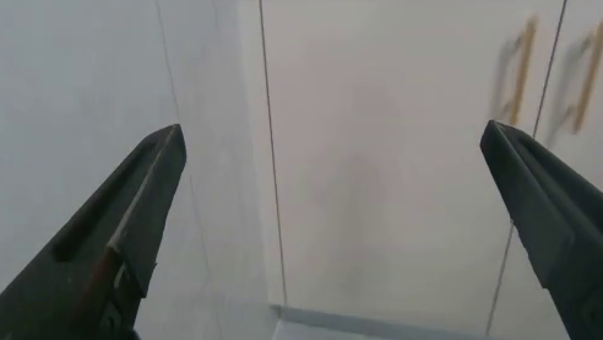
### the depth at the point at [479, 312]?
766 mm

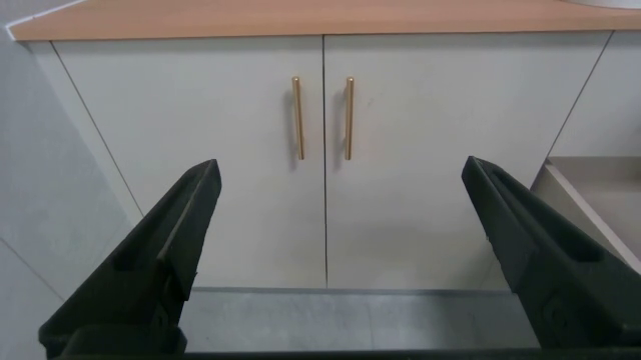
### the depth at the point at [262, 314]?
941 mm

